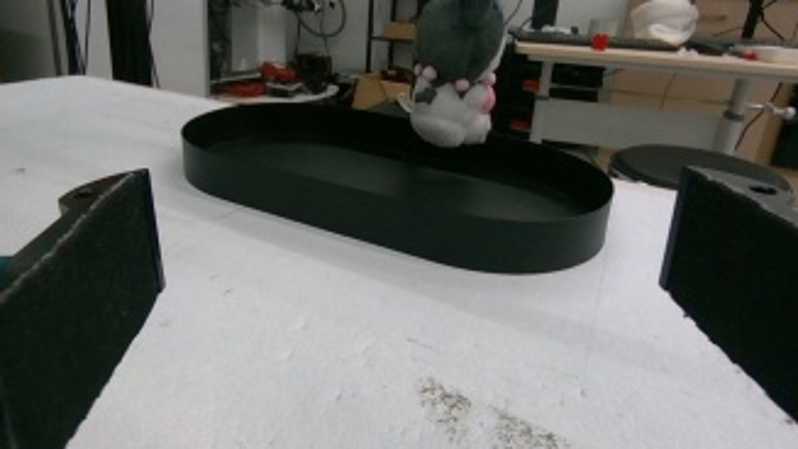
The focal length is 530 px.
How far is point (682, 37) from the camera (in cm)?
153.8
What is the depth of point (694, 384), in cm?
19.3
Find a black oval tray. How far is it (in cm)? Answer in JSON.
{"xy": [323, 162], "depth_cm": 40.8}
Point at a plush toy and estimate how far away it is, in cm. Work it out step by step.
Location: (460, 28)
Edge pixels: (415, 42), (501, 49)
Span in the image = √((501 - 415)² + (49 - 42)²) = 86 px
Physical span ≈ 5.5 cm
Distance = focal length × physical span / span in the image = 530 × 5.5 / 86 = 33.9 cm
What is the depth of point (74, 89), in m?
0.625
